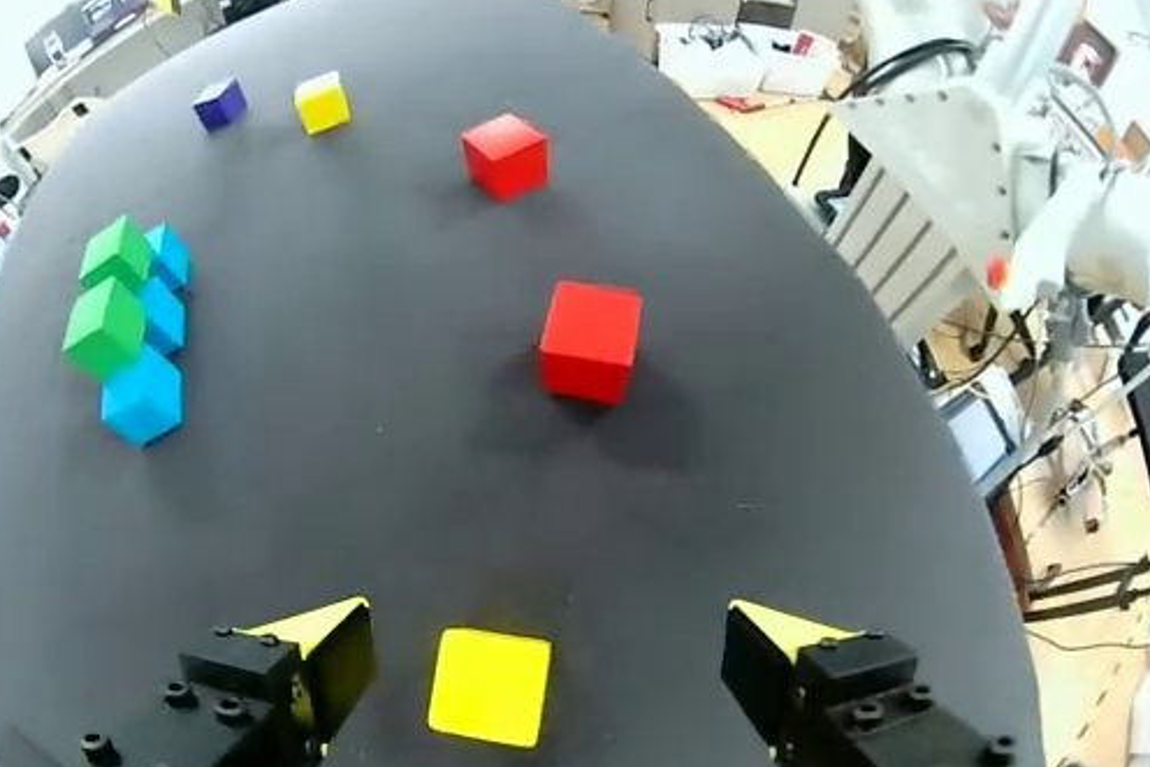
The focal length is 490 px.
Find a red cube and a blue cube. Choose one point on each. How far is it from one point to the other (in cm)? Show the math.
Red cube: at (587, 348), depth ≈ 15.8 cm
Blue cube: at (140, 397), depth ≈ 15.4 cm
Offset across the image ≈ 18.7 cm
Depth offset = 15.8 − 15.4 = 0.4 cm
Distance = √(offset across the image² + depth offset²) = √(18.7² + 0.4²) = 18.7 cm
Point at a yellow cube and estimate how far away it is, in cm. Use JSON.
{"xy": [490, 673], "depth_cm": 12.2}
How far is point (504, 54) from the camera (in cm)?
29.1
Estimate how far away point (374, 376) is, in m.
0.188
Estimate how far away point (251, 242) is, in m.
0.220
